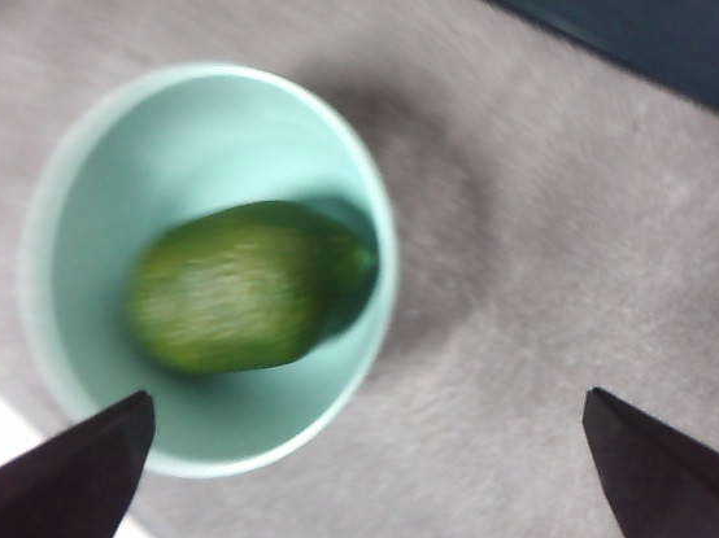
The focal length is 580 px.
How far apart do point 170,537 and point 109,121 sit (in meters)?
0.164

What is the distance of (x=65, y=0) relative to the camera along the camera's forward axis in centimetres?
25.9

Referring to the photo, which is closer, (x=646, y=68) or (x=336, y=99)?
(x=646, y=68)

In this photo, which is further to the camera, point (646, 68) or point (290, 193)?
point (290, 193)

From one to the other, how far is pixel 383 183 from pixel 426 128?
0.081 ft

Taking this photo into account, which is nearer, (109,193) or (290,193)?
(109,193)

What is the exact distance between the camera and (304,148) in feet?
0.661

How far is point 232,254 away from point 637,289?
12.9cm

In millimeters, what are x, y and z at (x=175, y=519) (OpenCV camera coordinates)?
(-74, 101, 237)

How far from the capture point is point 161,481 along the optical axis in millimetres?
240

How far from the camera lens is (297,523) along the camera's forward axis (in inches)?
8.74

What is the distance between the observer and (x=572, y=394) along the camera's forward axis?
193 mm

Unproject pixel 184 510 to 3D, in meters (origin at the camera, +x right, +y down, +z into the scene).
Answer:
(-0.070, 0.097, 0.236)

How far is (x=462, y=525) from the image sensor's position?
0.204m

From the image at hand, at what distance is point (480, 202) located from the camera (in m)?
0.204

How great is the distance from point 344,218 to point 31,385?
16.1 centimetres

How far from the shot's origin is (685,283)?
0.604 feet
